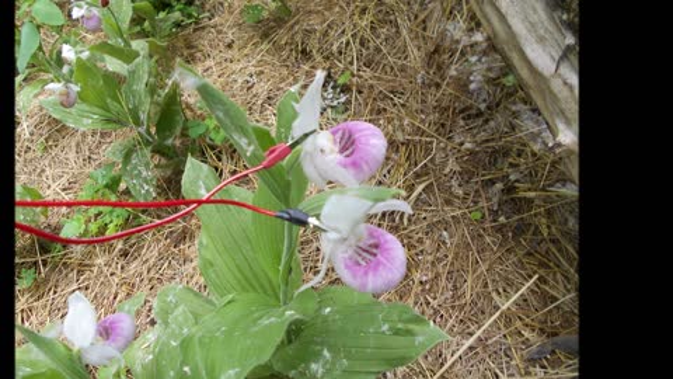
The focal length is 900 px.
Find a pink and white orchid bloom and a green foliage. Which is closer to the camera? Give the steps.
Pink and white orchid bloom: at (337, 143), depth ≈ 53.6 cm
Green foliage: at (227, 239), depth ≈ 65.5 cm
Compare the depths: 53.6 < 65.5
Answer: pink and white orchid bloom
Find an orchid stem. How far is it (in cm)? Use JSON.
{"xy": [286, 261], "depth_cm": 57.9}
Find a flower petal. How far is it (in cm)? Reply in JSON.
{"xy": [372, 261], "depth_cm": 54.5}
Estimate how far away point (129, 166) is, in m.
0.865
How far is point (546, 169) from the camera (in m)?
0.806
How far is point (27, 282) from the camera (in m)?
0.853
